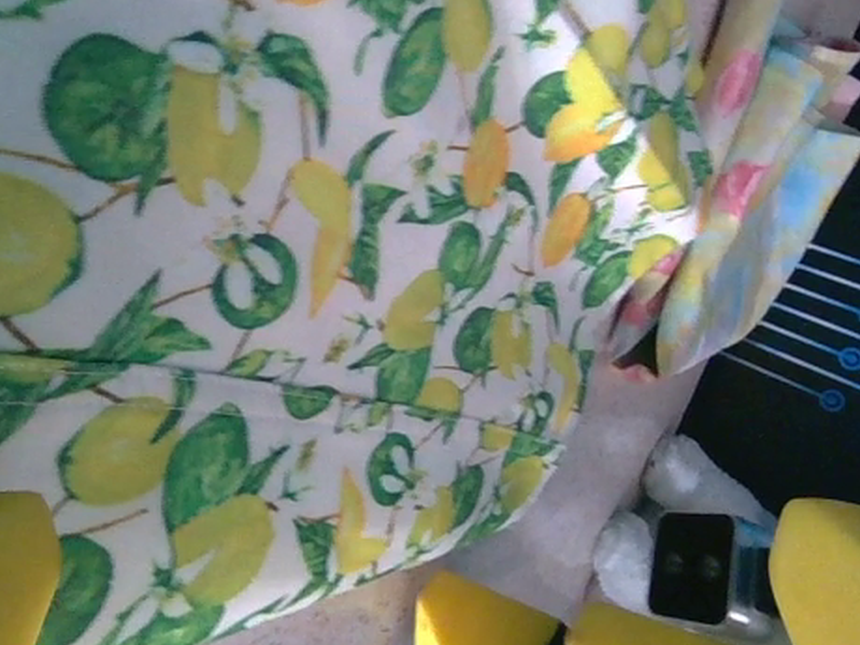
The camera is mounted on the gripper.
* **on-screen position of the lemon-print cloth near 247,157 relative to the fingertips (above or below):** above
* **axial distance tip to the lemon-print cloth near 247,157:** 5 cm
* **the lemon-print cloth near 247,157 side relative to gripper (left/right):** left
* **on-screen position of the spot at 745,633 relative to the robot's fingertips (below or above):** below
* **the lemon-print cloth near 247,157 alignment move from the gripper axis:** left by 3 cm, up by 3 cm
